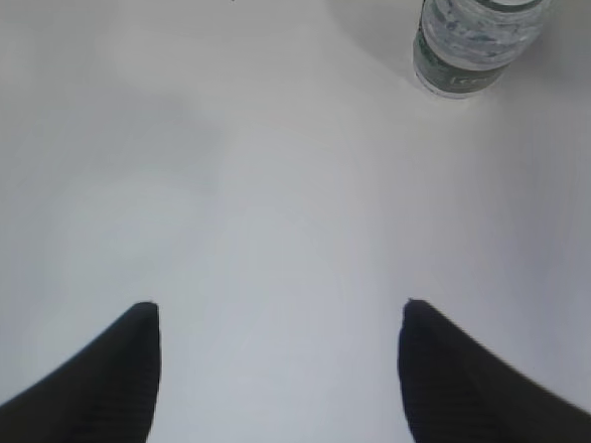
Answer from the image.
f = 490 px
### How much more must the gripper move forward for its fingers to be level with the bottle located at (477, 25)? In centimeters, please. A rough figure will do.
14

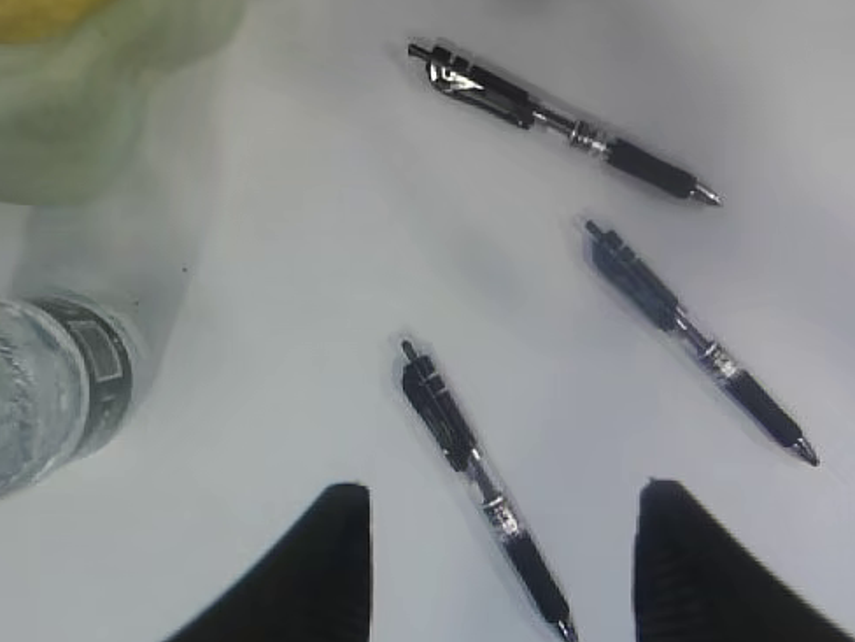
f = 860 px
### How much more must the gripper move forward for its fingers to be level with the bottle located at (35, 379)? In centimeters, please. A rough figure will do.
11

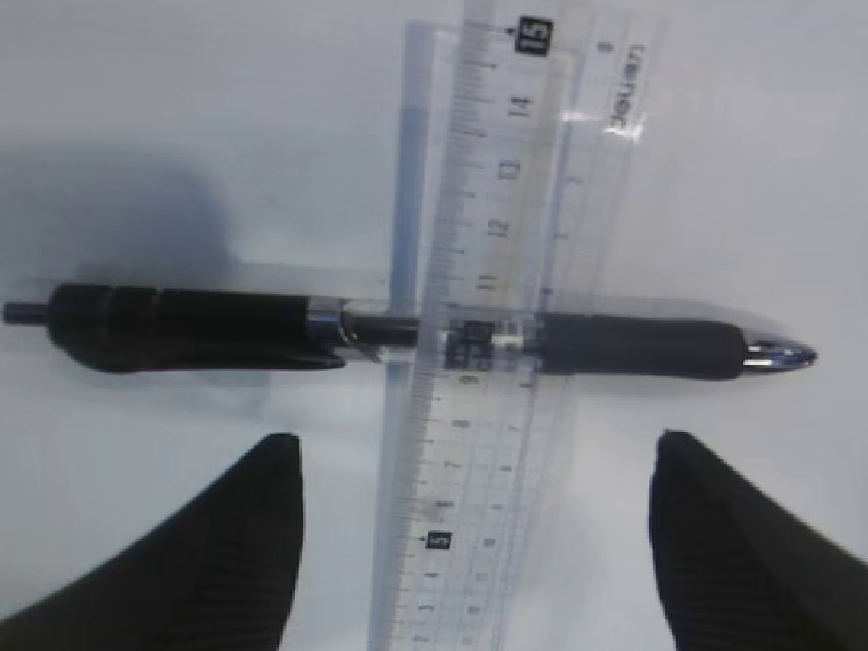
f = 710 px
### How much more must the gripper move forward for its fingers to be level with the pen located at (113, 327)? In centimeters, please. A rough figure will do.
1

